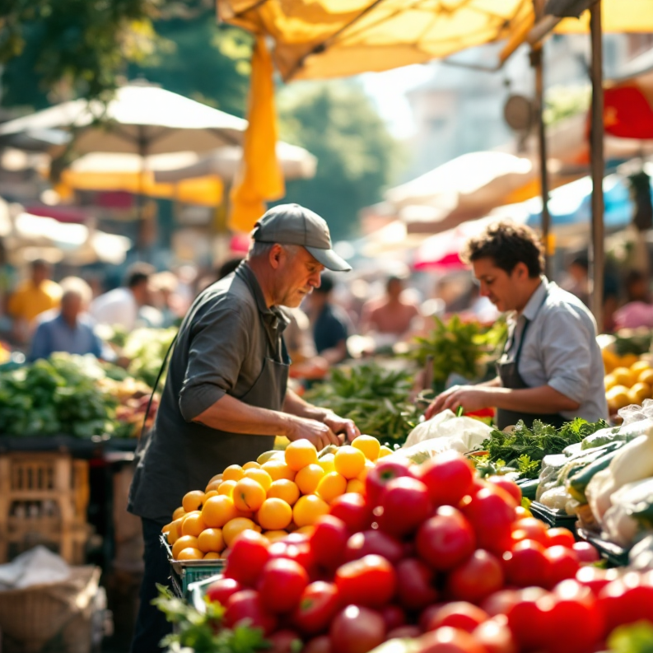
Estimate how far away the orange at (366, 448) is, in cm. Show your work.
Opposite edges: (355, 437), (378, 457)
Actual size ≈ 11.0 cm
Size in pixels = √((378 − 355)² + (457 − 437)²) = 30 px
Focal length ≈ 1020 px
Depth = focal length × actual size ÷ size in pixels = 1020 × 11.0 ÷ 30 = 374.0 cm
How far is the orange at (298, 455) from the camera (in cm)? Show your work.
Opposite edges: (284, 455), (317, 455)
Actual size ≈ 11.7 cm
Size in pixels = 317 − 284 = 33 px
Depth = focal length × actual size ÷ size in pixels = 1020 × 11.7 ÷ 33 = 361.6 cm
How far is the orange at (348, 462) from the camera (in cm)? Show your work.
Opposite edges: (349, 445), (349, 479)
Actual size ≈ 11.6 cm
Size in pixels = 479 − 445 = 34 px
Depth = focal length × actual size ÷ size in pixels = 1020 × 11.6 ÷ 34 = 348.0 cm
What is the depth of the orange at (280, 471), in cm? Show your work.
Opposite edges: (269, 460), (291, 480)
Actual size ≈ 10.8 cm
Size in pixels = √((291 − 269)² + (480 − 460)²) = 30 px
Depth = focal length × actual size ÷ size in pixels = 1020 × 10.8 ÷ 30 = 367.2 cm
